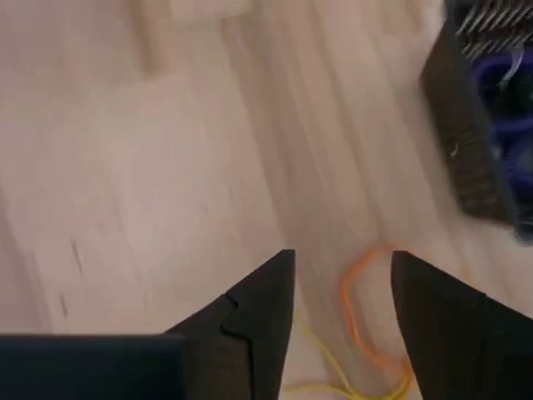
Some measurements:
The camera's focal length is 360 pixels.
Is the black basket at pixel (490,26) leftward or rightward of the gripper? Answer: Should be right.
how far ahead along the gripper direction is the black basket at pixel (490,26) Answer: Close to 100 millimetres.
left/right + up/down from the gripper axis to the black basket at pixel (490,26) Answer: Move the gripper 75 millimetres right and 75 millimetres up.
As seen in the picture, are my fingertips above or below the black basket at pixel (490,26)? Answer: The fingertips appear below the black basket at pixel (490,26) in the picture.
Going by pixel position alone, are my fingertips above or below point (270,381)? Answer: In the shot, the fingertips are above point (270,381).
